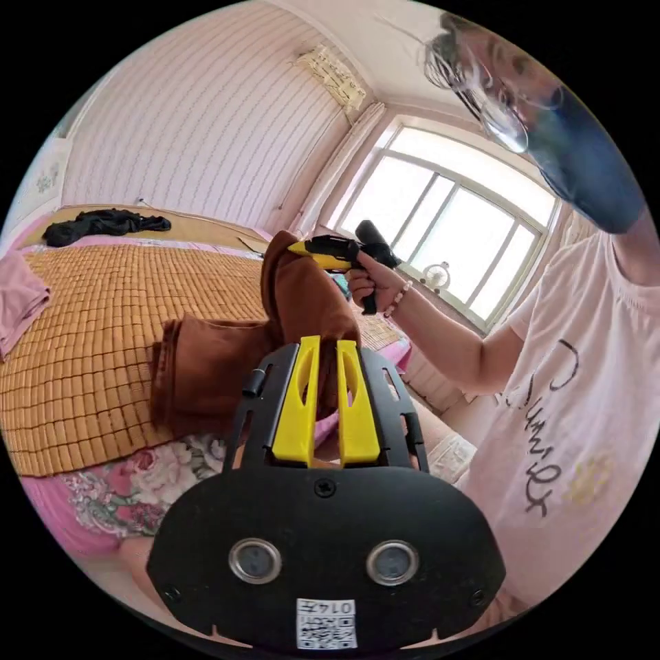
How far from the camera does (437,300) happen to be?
1.732 metres

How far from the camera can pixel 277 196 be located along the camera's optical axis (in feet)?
6.355

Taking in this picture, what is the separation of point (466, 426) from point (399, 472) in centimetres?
170.4

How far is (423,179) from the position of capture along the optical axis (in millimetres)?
1699

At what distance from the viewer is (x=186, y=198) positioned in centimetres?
123.1

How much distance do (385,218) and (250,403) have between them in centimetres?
255.7

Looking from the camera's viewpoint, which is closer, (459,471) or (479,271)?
(459,471)

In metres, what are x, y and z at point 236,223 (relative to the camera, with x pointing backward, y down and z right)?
(-1.844, -1.294, -1.100)

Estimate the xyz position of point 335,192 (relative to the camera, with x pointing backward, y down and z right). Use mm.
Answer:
(-2112, -1880, 49)

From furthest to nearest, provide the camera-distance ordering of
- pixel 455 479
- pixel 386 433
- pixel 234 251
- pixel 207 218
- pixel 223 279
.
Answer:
pixel 207 218, pixel 234 251, pixel 223 279, pixel 455 479, pixel 386 433

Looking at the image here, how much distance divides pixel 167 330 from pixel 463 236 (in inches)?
96.29

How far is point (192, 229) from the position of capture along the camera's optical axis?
3.324ft

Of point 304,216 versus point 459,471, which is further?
point 304,216

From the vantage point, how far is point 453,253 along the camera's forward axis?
1728 mm

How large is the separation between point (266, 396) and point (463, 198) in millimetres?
2634

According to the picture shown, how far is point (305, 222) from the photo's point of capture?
2.229 meters

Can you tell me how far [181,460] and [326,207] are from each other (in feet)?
9.118

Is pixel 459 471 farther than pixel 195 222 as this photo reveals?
No

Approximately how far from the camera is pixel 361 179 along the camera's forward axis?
2.020 meters

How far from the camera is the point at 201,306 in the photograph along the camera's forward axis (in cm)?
49.3

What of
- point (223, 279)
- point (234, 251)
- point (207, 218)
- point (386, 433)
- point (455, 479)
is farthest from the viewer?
point (207, 218)

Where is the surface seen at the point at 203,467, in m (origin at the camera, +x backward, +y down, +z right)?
(-0.202, 0.190, -0.187)

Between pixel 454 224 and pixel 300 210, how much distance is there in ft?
6.369
